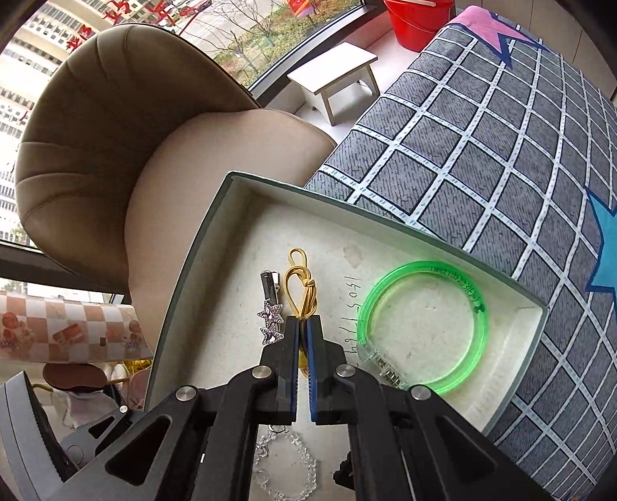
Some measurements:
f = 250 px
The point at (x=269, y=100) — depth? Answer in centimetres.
80 centimetres
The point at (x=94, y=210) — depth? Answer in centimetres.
41 centimetres
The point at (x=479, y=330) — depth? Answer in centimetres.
11 centimetres
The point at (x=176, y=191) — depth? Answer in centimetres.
41 centimetres
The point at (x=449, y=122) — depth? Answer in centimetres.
15 centimetres
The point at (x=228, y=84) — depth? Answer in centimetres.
36 centimetres
